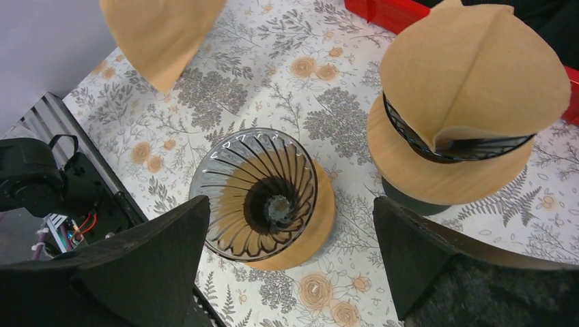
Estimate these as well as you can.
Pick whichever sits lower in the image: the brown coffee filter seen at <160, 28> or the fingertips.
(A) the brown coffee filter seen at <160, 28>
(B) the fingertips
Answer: B
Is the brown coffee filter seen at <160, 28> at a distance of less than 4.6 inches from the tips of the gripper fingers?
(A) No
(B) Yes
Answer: A
